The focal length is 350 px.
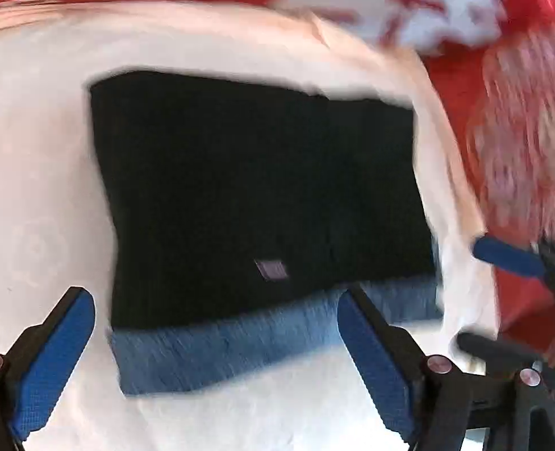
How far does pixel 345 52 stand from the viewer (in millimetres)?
377

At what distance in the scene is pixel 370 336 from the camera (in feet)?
0.316

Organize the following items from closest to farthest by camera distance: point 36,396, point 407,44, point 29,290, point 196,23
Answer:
point 36,396 < point 29,290 < point 196,23 < point 407,44

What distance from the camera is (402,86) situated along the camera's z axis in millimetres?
419

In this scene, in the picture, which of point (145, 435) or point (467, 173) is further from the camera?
point (467, 173)

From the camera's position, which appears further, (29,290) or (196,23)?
(196,23)

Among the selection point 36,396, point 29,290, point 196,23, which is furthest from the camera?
point 196,23

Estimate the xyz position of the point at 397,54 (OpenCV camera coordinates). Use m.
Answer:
(0.175, -0.225, 0.422)

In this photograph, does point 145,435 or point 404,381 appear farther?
point 145,435

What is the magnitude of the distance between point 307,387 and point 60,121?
30.7 centimetres

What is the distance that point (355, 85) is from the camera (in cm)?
38.0

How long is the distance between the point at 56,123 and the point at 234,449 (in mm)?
307

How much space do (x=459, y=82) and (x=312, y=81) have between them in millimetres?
242

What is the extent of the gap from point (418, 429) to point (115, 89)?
0.782ft

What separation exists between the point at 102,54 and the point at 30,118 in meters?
0.085

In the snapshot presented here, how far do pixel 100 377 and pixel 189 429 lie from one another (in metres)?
0.081

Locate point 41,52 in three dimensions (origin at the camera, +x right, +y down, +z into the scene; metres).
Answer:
(-0.200, -0.149, 0.225)

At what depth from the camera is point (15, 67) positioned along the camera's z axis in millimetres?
213

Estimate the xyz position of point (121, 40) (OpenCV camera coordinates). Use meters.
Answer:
(-0.135, -0.166, 0.260)

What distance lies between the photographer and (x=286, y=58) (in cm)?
33.9

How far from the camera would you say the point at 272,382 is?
275mm

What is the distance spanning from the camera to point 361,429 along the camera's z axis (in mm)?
316

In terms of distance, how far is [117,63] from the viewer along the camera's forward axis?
0.839 feet
